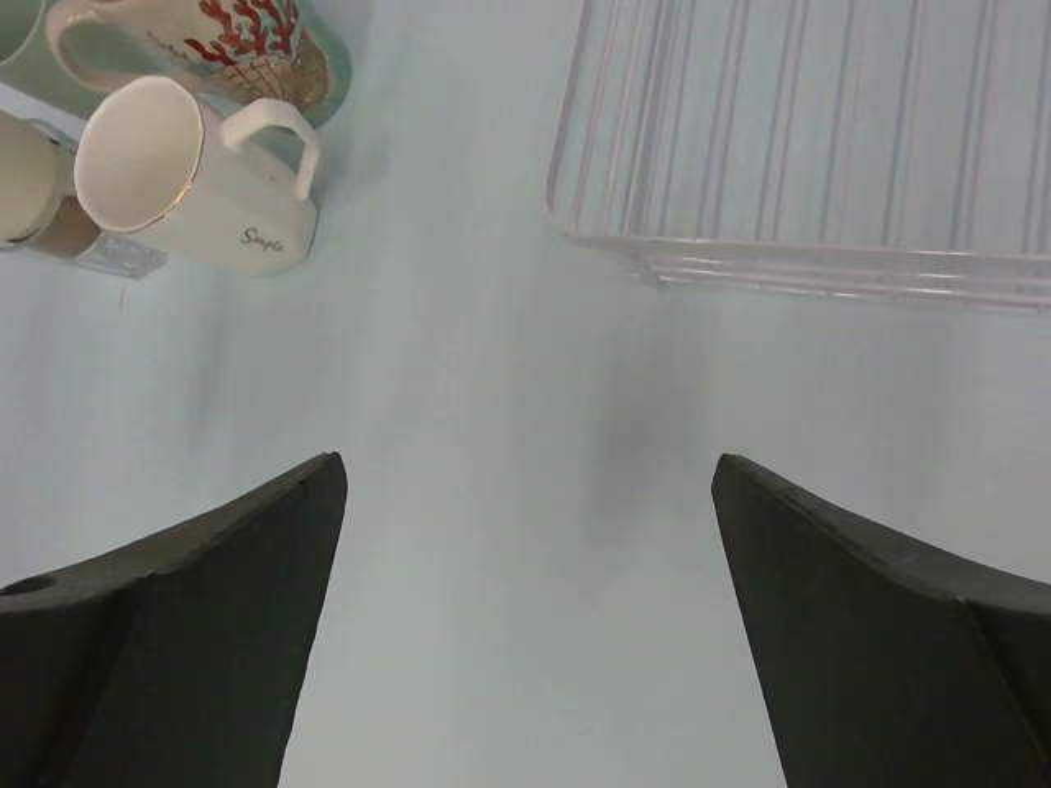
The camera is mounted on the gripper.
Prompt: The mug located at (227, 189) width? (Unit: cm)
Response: 7.7 cm

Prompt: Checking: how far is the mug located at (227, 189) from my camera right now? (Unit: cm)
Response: 33.0 cm

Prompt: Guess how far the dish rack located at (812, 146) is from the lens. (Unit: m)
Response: 0.330 m

